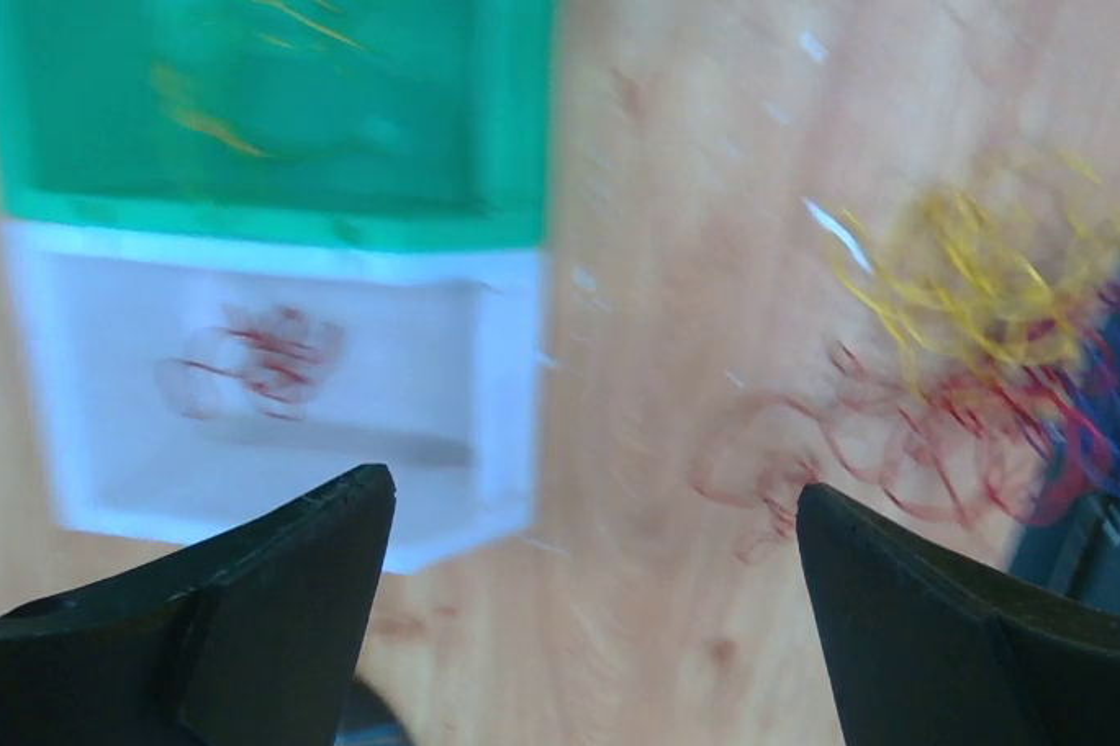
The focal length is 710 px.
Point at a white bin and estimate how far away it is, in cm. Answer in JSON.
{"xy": [252, 367], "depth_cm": 33.1}
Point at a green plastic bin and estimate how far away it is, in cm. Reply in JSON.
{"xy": [280, 121], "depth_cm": 29.4}
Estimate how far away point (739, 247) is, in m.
0.293
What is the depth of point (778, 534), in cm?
33.2
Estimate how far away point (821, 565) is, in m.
0.131
